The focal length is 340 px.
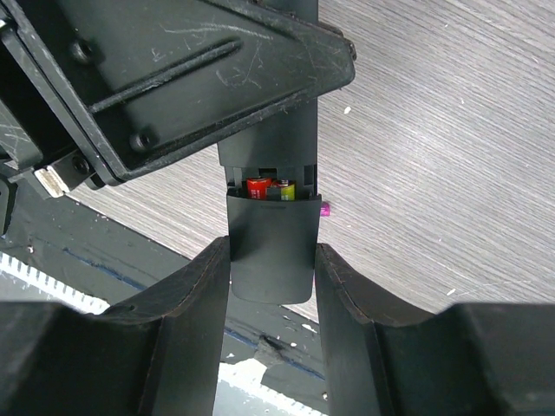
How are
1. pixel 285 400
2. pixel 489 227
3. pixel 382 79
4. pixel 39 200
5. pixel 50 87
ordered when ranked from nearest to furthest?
pixel 50 87 < pixel 382 79 < pixel 489 227 < pixel 39 200 < pixel 285 400

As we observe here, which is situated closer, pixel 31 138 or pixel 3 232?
pixel 31 138

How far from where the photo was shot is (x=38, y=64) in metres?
0.092

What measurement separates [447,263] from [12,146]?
0.303 metres

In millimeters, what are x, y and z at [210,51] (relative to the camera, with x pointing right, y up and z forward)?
(-21, 47, 101)

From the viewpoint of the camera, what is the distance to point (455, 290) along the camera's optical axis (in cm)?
30.0

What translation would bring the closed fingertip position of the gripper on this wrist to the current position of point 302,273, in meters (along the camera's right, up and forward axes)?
(0.013, -0.011, 0.000)

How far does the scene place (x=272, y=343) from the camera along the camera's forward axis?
35.2 cm

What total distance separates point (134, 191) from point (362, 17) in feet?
0.779

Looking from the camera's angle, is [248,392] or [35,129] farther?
[248,392]

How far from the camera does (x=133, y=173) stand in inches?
4.26

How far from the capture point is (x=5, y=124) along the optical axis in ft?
0.309

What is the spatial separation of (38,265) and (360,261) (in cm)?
33.6

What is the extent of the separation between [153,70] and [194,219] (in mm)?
218

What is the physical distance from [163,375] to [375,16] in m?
0.251

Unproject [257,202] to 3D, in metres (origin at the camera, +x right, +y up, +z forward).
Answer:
(-0.009, 0.002, 0.134)

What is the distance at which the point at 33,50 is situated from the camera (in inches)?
3.54

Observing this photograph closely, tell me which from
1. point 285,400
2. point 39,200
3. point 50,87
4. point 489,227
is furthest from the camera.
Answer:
point 285,400

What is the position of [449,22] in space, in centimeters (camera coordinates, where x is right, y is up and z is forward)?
(11.5, 12.4, 22.6)

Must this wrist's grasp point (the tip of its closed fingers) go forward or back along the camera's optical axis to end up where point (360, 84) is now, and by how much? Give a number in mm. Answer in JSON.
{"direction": "forward", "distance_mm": 99}

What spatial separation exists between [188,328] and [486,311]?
57 mm

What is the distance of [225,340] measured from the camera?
358 millimetres

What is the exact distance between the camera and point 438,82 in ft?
0.789

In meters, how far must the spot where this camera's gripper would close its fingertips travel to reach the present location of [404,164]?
0.163

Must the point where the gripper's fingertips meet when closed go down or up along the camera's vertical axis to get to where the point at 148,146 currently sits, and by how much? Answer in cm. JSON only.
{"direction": "up", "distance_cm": 3.9}

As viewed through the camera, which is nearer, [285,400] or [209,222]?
[209,222]

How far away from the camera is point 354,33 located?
0.237 metres
